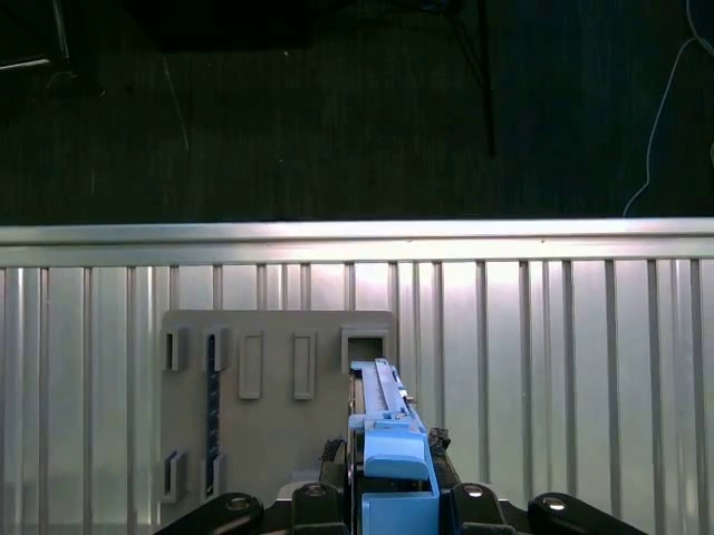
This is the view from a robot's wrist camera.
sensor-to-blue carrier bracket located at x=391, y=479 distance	12cm.
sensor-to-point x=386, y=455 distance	12cm.
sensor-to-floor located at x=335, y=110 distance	122cm.
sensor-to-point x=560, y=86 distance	124cm.
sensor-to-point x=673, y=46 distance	126cm.
